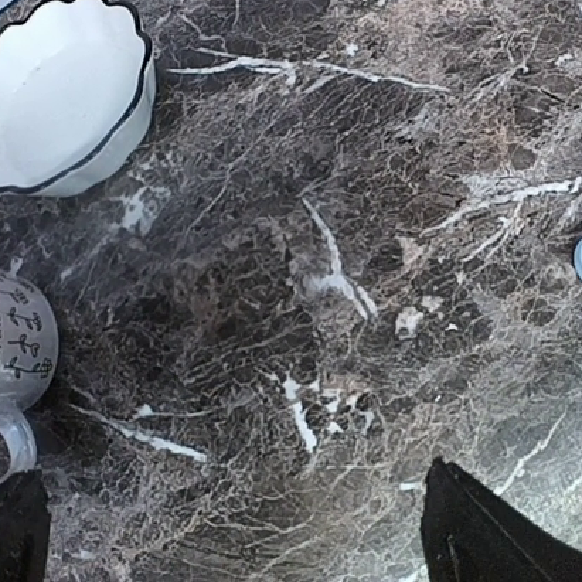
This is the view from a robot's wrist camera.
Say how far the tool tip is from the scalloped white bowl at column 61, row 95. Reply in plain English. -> approx 280 millimetres
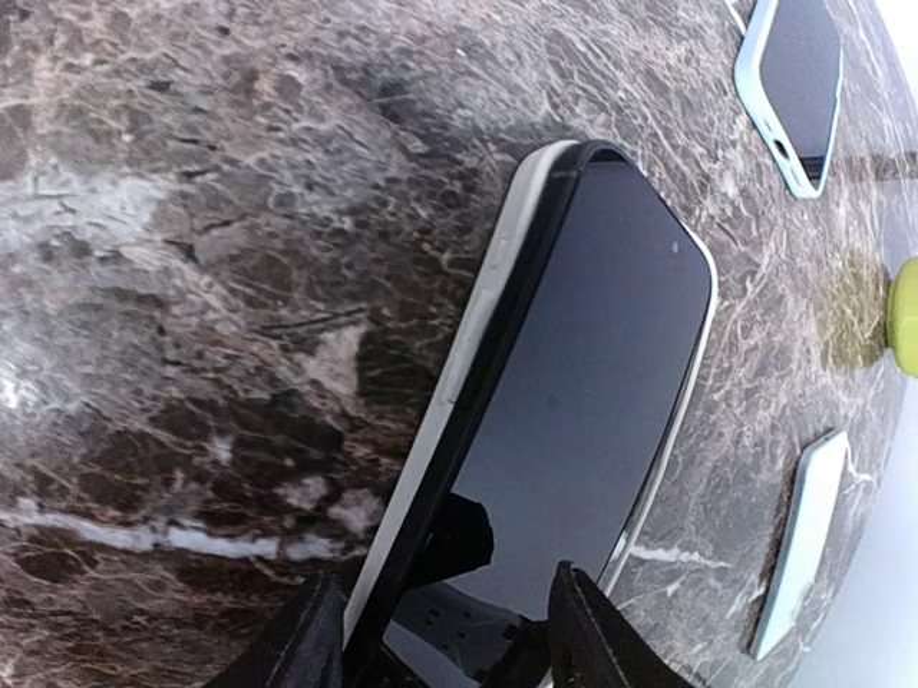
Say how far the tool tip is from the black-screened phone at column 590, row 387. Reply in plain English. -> approx 59 millimetres
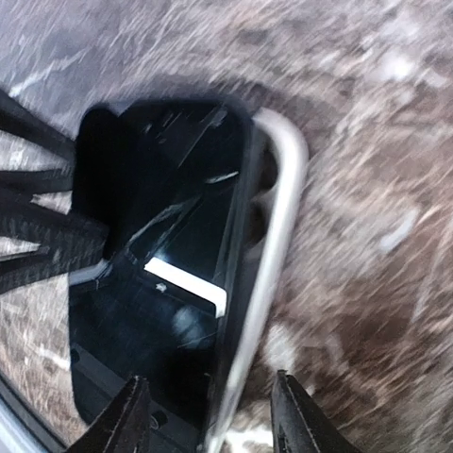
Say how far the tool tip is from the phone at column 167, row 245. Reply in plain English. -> approx 48 millimetres
